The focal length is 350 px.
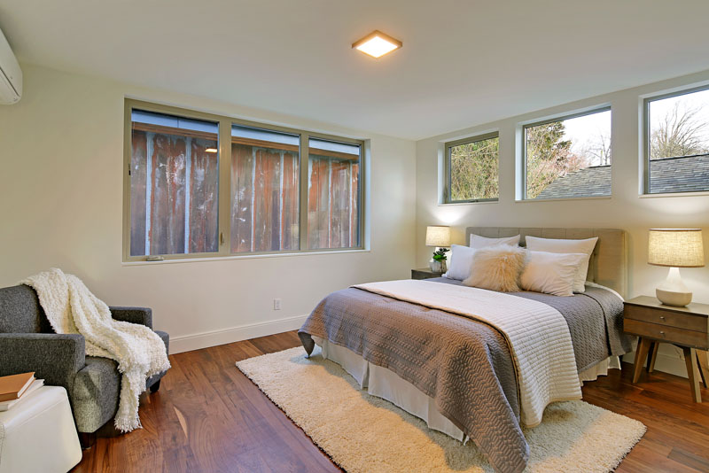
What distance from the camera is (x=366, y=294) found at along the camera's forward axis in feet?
9.40

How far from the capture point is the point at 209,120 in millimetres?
3590

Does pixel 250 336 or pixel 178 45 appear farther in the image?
pixel 250 336

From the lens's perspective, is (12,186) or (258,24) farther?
(12,186)

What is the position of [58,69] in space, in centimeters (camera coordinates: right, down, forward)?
(-231, -130, 275)

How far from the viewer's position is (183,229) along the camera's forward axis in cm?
348

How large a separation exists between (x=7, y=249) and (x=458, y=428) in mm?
3312

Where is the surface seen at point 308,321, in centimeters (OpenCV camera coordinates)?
(-39, 73, 303)

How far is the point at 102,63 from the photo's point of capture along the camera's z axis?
8.73ft

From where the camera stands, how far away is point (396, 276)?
16.4 ft

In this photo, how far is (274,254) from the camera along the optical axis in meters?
3.96

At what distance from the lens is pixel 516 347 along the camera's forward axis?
1.89m

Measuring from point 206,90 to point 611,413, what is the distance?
3973 mm

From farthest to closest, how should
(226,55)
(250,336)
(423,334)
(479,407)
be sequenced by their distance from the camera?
(250,336) → (226,55) → (423,334) → (479,407)

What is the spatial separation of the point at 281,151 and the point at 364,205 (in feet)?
4.33

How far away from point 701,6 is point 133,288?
14.4 ft

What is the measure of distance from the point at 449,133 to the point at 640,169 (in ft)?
6.99

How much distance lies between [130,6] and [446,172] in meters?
3.85

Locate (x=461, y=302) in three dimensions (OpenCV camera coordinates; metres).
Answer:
(0.74, 0.46, 2.45)

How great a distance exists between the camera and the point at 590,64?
265 centimetres

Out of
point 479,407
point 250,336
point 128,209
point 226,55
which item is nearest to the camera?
point 479,407

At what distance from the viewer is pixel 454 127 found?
14.4 feet
